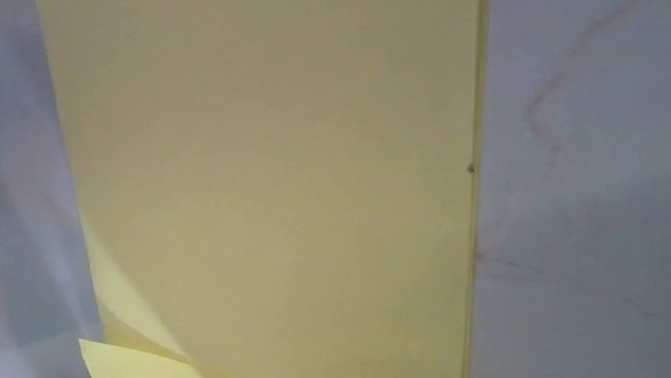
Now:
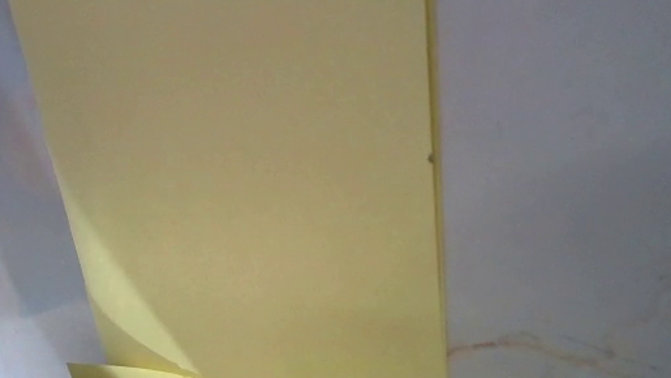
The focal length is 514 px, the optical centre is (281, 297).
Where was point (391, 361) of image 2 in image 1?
[320, 296]
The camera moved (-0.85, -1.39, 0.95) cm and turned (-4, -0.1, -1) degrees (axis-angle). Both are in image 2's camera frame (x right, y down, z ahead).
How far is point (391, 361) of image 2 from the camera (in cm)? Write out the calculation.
In image 1: (320, 296)
Lens distortion: small
Without the rotation = (320, 296) rotated by (4, 0.1, 1) degrees = (321, 261)
Shift in y = 261 − 361 = -100 px
Pixels from centre = 261 − 297 = -36 px
Depth = (focal length × move down − pixels from centre × move ahead) ÷ shift = (514 × (-1.39) − (-36) × 0.95) ÷ (-100) = (-714.46 − (-34.2)) ÷ (-100) = -680.26 ÷ (-100) = 6.8 cm
